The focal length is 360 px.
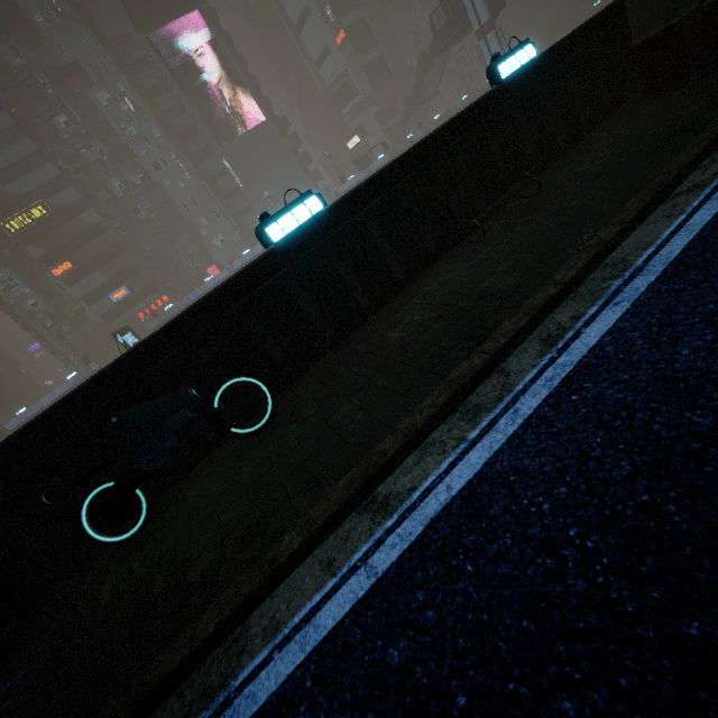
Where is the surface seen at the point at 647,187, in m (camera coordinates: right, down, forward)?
(3.79, -2.25, 4.71)

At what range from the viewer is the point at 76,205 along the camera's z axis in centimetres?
4444

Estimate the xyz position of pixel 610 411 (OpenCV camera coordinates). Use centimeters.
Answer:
(176, 37, 252)

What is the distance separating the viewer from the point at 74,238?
44.9 metres

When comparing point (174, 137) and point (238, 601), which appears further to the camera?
point (174, 137)

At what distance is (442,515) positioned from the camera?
2.61 m

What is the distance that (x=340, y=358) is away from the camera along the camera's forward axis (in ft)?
19.9

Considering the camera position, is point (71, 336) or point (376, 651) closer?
point (376, 651)

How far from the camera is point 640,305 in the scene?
3.16 meters

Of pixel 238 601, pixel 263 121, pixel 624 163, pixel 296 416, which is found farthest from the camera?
pixel 263 121

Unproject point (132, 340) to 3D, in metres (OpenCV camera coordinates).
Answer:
(-17.32, -1.42, 27.50)

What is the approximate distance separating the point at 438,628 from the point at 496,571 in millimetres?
464

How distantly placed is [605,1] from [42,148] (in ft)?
295

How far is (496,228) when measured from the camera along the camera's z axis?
683 cm

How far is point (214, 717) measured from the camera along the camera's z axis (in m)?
2.37

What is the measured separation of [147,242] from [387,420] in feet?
190

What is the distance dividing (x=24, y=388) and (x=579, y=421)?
74.3m

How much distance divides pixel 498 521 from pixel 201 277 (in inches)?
2243

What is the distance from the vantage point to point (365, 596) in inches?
96.5

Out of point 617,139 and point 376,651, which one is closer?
point 376,651

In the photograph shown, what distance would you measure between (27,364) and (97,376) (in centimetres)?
8670

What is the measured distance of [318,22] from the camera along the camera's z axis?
6156 cm

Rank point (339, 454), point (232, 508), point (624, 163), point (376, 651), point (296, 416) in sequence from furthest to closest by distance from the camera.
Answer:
1. point (624, 163)
2. point (296, 416)
3. point (232, 508)
4. point (339, 454)
5. point (376, 651)
